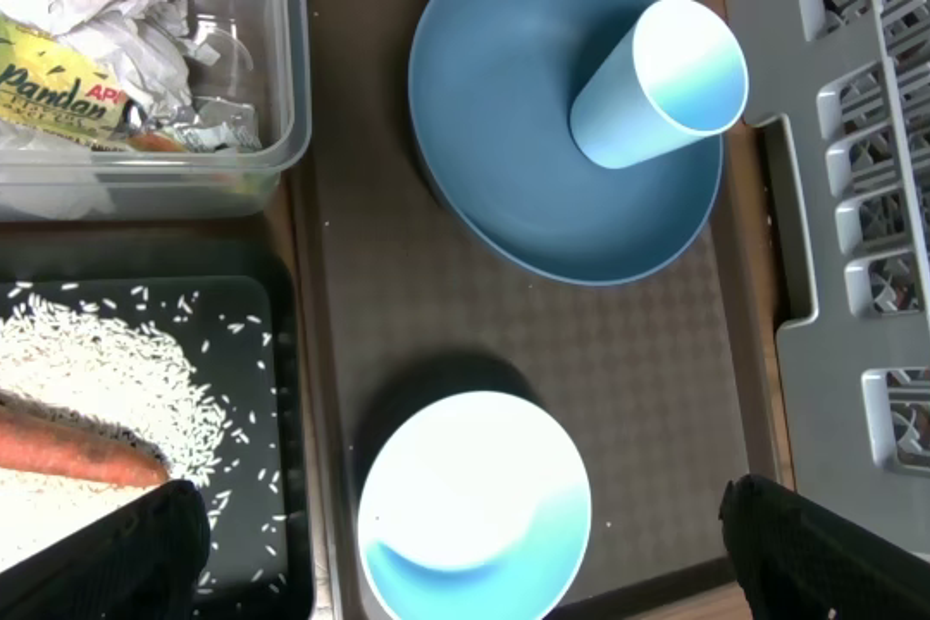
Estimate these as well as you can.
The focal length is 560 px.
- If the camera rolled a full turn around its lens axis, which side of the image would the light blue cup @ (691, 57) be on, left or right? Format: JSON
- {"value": "right"}
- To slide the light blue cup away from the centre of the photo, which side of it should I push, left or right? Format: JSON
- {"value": "left"}
